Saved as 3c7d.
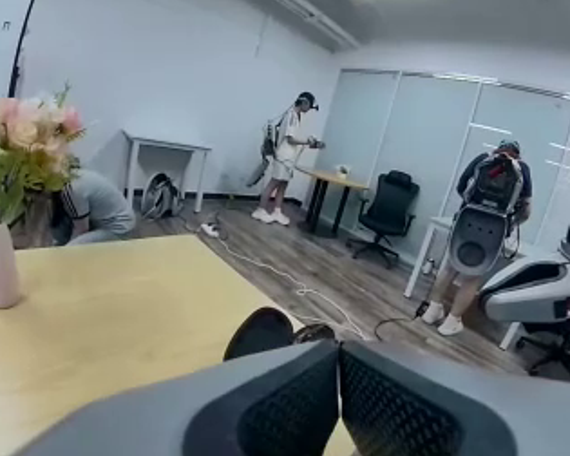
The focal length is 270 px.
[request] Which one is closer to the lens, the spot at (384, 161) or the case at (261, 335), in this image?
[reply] The case at (261, 335).
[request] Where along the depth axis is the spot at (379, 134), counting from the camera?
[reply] Approximately 11.5 feet.
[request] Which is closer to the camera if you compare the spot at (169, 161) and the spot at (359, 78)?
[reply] The spot at (169, 161).
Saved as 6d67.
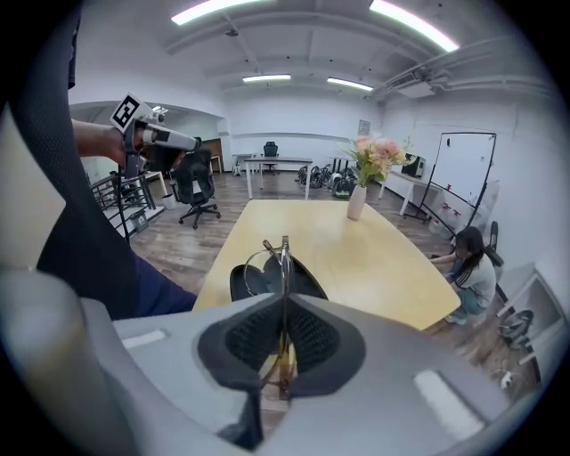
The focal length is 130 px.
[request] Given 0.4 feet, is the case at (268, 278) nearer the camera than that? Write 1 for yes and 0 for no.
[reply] 0
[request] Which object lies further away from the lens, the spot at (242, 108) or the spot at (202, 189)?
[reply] The spot at (242, 108).
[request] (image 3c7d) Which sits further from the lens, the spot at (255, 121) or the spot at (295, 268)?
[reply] The spot at (255, 121).
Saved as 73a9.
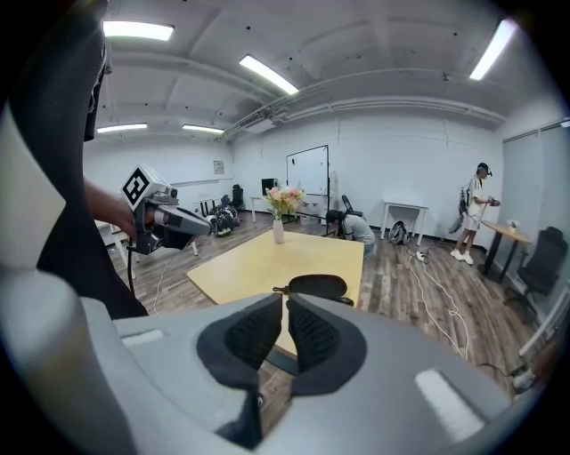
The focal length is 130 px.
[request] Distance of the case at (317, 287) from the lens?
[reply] Approximately 1.2 feet.
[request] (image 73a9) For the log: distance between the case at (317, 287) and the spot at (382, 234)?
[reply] Approximately 9.1 feet.
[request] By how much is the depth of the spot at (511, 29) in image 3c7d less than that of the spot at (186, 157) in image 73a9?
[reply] 6.2 feet.
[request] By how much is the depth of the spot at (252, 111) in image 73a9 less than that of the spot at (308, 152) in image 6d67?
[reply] 3.9 feet.
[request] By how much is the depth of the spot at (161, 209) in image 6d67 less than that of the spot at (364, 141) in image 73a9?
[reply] 1.4 feet.
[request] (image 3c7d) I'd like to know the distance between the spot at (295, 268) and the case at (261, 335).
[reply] Approximately 6.7 feet.
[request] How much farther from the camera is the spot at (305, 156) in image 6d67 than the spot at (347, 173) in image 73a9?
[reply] 5.9 feet.
